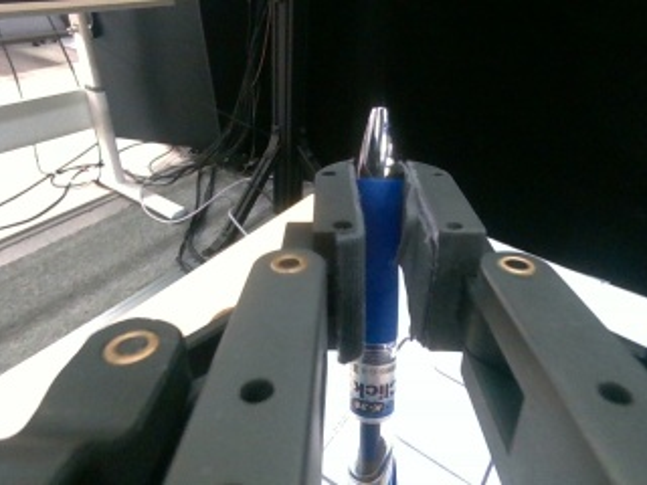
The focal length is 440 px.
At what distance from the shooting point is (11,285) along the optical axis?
127.2cm

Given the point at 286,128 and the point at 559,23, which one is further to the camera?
the point at 286,128

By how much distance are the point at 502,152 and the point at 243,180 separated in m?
1.047

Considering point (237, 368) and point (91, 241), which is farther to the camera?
point (91, 241)

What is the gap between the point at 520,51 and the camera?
980mm

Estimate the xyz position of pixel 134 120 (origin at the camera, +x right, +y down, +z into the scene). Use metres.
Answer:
(-0.743, -0.483, 1.770)

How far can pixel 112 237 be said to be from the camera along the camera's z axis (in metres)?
1.490

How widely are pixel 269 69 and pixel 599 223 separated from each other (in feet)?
3.486

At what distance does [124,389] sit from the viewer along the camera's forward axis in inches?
2.23

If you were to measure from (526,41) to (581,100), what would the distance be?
7.17 inches

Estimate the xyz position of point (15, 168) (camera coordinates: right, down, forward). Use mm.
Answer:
(-1218, -292, 1797)

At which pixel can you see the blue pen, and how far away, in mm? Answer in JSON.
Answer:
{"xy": [381, 267], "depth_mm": 110}

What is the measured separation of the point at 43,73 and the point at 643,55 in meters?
3.041

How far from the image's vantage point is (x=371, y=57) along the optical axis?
1182 millimetres

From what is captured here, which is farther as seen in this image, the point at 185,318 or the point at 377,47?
the point at 377,47

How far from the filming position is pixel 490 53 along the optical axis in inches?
39.98

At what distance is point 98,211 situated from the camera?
1609 millimetres

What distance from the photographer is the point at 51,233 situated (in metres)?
1.487
